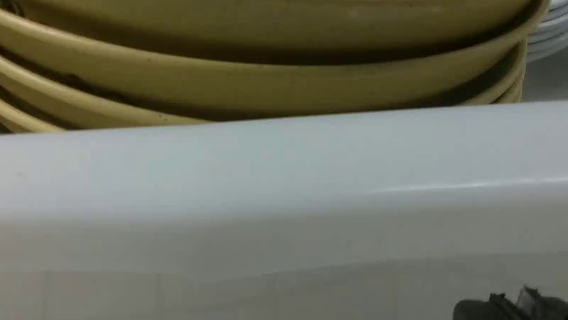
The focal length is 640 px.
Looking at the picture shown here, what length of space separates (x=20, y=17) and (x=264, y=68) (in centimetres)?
6.9

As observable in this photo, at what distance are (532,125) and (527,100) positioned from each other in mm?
295

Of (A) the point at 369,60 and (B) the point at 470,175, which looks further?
(A) the point at 369,60

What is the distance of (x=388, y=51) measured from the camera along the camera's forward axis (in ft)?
0.554

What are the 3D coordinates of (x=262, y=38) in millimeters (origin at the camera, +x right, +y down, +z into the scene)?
(-5, -30, 159)

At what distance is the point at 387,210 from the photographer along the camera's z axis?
0.127m

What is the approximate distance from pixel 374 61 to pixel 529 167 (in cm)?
5.3

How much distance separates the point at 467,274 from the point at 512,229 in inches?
1.71

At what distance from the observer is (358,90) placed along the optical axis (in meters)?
0.169

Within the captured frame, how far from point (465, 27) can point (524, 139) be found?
0.161 feet

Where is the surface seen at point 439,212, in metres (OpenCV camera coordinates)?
(0.031, 0.011, 0.129)

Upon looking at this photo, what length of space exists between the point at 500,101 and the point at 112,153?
0.129 metres

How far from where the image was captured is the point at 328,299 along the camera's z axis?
17.9 centimetres

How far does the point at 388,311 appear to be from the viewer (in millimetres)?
185

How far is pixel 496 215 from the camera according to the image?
130mm

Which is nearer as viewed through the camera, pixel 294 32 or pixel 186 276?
pixel 186 276

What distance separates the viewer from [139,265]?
0.420 ft

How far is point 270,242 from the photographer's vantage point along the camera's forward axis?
12.8cm

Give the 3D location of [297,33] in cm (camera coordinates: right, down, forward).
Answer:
(0.3, -3.1, 15.9)

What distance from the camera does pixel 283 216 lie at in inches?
4.95

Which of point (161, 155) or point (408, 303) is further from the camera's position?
point (408, 303)
